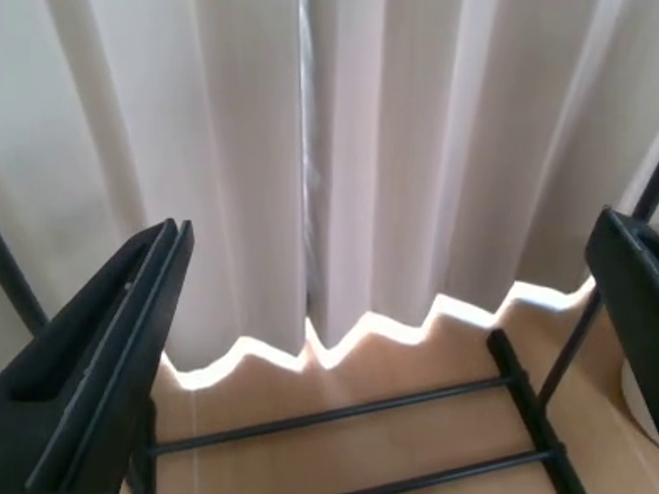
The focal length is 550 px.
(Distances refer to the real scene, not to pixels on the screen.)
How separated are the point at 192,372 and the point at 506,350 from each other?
0.671m

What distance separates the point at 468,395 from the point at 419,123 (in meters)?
0.596

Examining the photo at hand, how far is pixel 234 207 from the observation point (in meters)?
0.917

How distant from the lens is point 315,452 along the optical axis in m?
1.044

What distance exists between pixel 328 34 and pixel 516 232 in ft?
1.791

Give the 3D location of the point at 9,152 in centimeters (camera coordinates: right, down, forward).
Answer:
(-43.3, -12.9, 75.7)

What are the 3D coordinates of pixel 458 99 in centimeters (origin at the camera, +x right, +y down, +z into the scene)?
(19.0, -21.8, 81.0)

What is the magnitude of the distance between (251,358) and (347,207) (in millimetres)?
461

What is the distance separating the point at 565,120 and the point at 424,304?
18.79 inches

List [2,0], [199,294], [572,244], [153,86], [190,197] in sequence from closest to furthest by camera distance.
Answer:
[2,0] → [153,86] → [190,197] → [199,294] → [572,244]

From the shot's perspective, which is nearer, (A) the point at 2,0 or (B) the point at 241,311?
(A) the point at 2,0

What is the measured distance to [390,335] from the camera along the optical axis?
1238 millimetres

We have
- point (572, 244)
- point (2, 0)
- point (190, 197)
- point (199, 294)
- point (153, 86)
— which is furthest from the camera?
point (572, 244)

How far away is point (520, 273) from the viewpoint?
1.175 metres

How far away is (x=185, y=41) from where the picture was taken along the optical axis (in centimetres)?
70.1

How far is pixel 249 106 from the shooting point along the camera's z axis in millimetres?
774

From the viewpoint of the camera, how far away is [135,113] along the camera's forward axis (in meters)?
0.730

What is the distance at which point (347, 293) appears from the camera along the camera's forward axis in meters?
1.091

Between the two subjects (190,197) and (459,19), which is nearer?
(459,19)

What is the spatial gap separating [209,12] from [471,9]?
1.099 ft

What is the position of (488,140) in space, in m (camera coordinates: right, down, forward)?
(0.271, -0.182, 0.931)

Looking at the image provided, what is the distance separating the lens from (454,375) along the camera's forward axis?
1.167 metres
